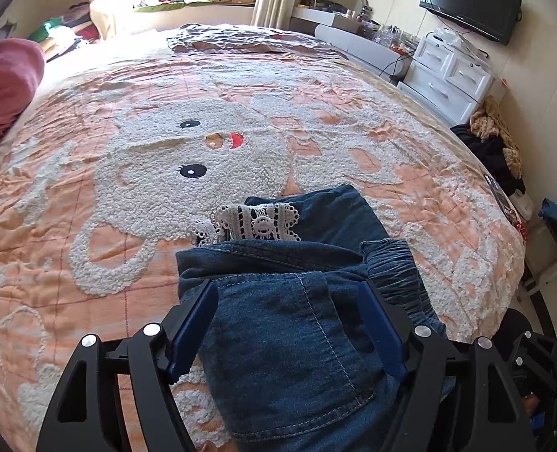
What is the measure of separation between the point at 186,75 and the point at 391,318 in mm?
597

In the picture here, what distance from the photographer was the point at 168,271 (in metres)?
0.177

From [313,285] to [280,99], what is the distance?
15.51 inches

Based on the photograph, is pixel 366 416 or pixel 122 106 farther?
pixel 122 106

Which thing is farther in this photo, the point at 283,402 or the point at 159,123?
the point at 159,123

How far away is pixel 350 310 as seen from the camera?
13.0 centimetres

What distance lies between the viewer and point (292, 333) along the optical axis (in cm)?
11.6

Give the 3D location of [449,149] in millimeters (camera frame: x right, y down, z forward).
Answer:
(412, -188, 440)

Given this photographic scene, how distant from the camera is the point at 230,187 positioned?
0.798 feet

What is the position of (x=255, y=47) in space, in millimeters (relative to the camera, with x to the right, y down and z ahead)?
(-89, -628, 657)

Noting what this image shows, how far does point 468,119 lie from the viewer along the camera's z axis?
34.85 inches

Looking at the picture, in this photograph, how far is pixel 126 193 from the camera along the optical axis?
0.711ft

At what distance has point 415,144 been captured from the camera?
1.300 feet

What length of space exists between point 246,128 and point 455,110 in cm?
132.6

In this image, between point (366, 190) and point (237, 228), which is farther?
point (366, 190)

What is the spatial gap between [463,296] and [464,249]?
0.269 ft

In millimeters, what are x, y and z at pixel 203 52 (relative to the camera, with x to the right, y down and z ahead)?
(-247, -560, 583)

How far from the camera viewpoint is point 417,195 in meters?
0.299

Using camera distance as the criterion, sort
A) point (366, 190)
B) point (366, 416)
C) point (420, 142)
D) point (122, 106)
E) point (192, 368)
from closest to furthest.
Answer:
point (366, 416) → point (192, 368) → point (366, 190) → point (122, 106) → point (420, 142)

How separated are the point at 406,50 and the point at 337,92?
136.9 centimetres

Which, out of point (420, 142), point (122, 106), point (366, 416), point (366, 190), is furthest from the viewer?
point (420, 142)

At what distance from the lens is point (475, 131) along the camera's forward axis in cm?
84.1
